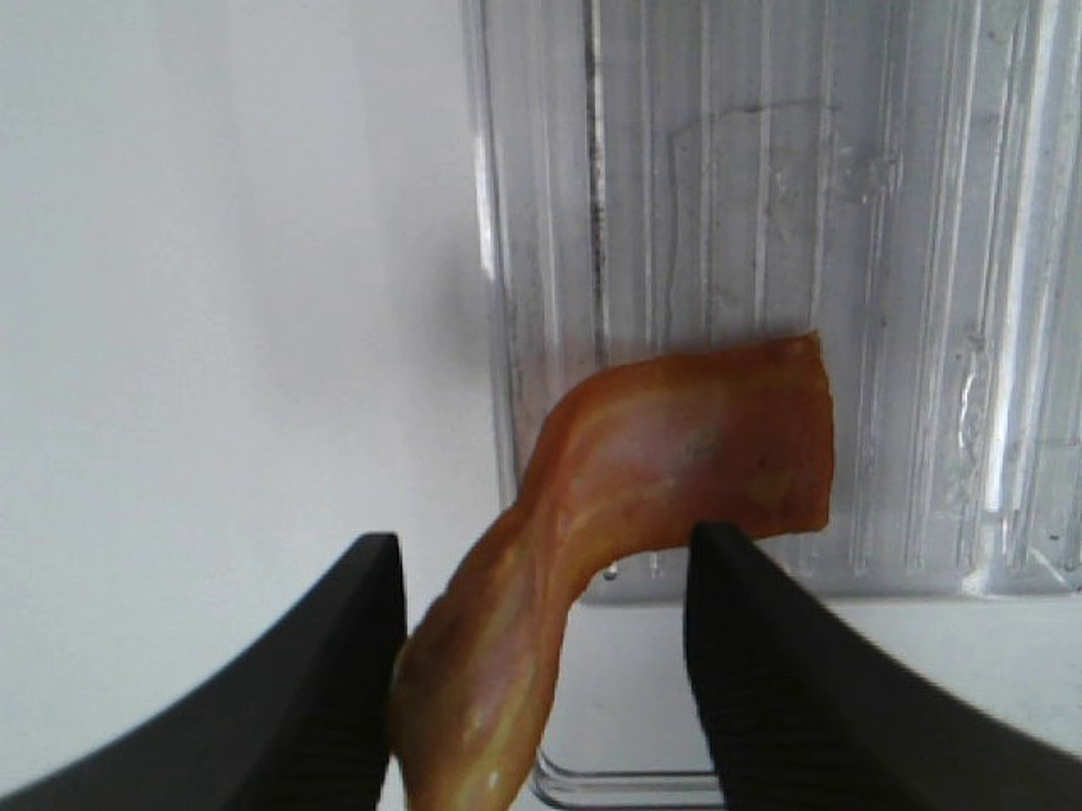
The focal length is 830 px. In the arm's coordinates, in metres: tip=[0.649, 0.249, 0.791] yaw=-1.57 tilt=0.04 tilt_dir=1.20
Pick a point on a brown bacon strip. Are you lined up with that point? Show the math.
Brown bacon strip: at (677, 458)
Going straight down, the gripper lands at: (538, 563)
Error right in the image ≈ 0.028 m
Error up in the image ≈ -0.006 m, ignoring height (the point only appears above the landing spot because of the viewpoint)
Image right, in the arm's axes = (cos(yaw), sin(yaw)) = (cos(-1.57), sin(-1.57)) = (0.001, -1.000)
Image up, in the arm's axes = (-sin(yaw), cos(yaw)) = (1.000, 0.001)
Move = error right * image right + error up * image up = 0.028 * (0.001, -1.000) + (-0.006) * (1.000, 0.001) = (-0.006, -0.028) m
New position = tip + move = (0.649, 0.249) + (-0.006, -0.028) = (0.643, 0.221) m
Distance to move = sqrt((-0.006)^2 + (-0.028)^2) = 0.029 m
Lined up (within 0.02 m)? 0.029 >= 0.02, so no
